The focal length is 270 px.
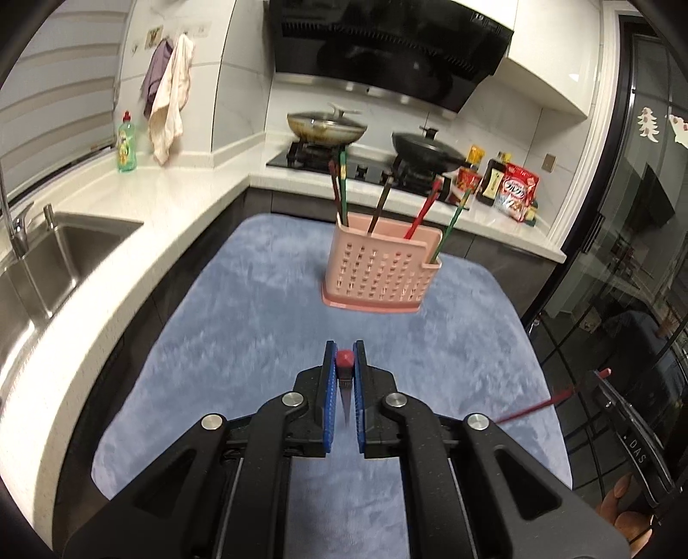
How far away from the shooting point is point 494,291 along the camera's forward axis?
0.61m

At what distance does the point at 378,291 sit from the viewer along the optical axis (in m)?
0.43

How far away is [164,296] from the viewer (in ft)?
1.36

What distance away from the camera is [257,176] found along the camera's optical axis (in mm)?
739

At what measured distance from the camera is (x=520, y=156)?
1.16 m

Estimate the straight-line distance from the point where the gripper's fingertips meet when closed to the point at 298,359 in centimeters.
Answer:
24.0

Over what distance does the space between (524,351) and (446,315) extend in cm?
20.3

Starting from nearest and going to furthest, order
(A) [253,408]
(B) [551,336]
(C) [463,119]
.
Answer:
(A) [253,408], (B) [551,336], (C) [463,119]

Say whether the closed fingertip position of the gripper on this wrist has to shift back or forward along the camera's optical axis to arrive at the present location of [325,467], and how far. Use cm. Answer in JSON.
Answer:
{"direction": "forward", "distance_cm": 11.0}

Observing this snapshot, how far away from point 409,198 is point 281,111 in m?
0.82

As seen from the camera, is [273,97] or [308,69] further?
[273,97]

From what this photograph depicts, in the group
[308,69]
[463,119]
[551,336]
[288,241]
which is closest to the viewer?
[288,241]

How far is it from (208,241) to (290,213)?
0.32 metres

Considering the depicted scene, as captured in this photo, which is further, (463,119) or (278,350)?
(463,119)

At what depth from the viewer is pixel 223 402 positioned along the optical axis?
27.1cm

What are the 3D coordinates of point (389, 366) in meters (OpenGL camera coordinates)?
(0.066, -0.129, -0.373)

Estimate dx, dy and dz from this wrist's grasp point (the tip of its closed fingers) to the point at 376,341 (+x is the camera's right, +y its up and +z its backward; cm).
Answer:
(4.9, -6.4, -27.7)

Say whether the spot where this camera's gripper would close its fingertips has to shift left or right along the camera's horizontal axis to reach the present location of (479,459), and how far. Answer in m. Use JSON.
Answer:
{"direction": "right", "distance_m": 0.032}

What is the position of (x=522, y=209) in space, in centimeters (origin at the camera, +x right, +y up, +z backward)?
(82.7, 32.4, -100.4)

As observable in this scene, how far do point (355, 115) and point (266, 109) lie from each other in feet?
1.46

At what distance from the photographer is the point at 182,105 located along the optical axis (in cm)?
57.2

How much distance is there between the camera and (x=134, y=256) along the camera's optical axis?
341mm

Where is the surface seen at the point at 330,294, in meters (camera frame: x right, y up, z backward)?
(-0.024, -0.026, -0.440)

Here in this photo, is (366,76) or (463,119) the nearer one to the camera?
(366,76)

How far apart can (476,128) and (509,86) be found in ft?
1.16

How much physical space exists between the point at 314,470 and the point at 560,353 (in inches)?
49.95

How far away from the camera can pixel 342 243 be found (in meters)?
0.38
